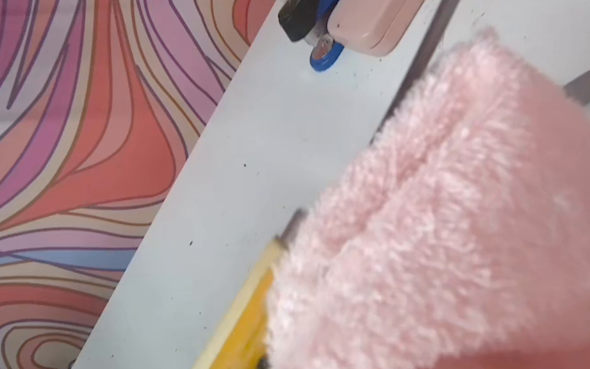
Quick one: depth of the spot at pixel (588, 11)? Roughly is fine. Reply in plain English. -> 23 cm, roughly.
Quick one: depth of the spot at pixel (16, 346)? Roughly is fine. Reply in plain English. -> 59 cm, roughly.
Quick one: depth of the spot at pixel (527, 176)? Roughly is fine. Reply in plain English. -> 6 cm, roughly.
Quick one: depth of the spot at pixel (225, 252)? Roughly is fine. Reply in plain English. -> 42 cm, roughly.
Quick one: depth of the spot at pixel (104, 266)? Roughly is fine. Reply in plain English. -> 62 cm, roughly.
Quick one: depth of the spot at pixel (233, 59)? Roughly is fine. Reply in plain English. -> 63 cm, roughly.
